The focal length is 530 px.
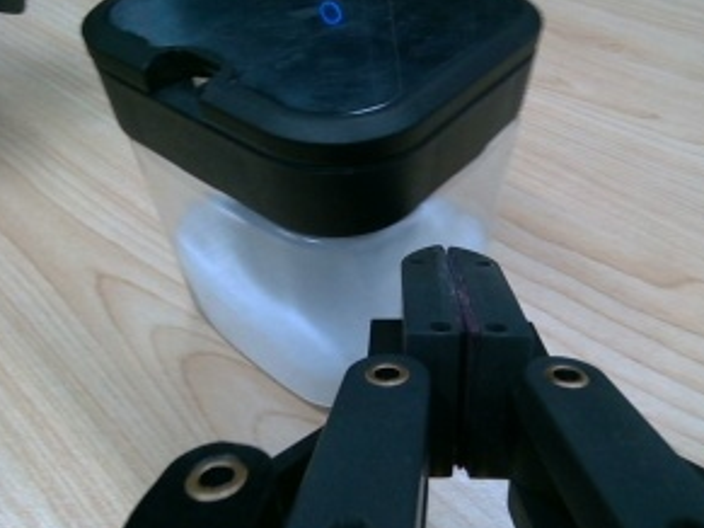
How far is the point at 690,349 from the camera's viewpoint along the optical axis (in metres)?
0.15

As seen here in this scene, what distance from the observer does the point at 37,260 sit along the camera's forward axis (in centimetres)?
18.1

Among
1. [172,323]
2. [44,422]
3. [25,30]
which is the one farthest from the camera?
[25,30]

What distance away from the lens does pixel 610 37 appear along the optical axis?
297 millimetres

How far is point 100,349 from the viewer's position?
0.16m

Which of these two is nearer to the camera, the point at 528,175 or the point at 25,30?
the point at 528,175

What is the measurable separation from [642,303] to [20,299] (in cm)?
19.5

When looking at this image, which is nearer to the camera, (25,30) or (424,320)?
(424,320)

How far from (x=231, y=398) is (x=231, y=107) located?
0.268ft

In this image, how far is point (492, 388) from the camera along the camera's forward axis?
7.7cm

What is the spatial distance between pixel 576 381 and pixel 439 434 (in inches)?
0.88

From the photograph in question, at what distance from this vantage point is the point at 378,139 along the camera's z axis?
0.09m

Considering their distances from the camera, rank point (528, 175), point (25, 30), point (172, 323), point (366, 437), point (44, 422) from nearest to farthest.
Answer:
point (366, 437) → point (44, 422) → point (172, 323) → point (528, 175) → point (25, 30)

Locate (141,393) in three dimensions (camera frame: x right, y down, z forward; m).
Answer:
(-0.056, 0.035, 0.146)

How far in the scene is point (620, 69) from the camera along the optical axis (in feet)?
0.89

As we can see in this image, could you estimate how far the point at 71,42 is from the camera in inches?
11.47

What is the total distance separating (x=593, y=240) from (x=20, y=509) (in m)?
0.18

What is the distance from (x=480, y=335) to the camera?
0.248 feet

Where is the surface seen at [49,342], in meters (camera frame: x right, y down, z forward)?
(-0.086, 0.023, 0.158)

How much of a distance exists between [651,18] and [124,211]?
32.6 centimetres

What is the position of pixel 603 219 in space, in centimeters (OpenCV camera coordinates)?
(9.5, -1.7, 19.0)

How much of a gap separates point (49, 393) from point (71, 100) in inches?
6.19
